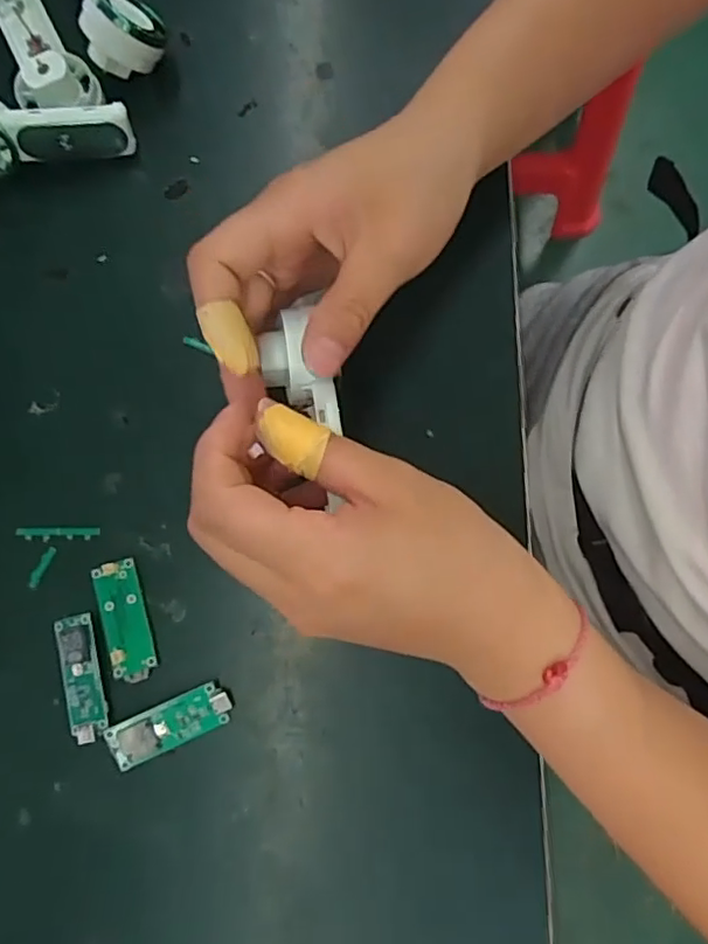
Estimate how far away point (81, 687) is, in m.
0.27
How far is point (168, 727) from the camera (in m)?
0.27
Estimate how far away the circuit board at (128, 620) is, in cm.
28.2
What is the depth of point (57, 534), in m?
0.29
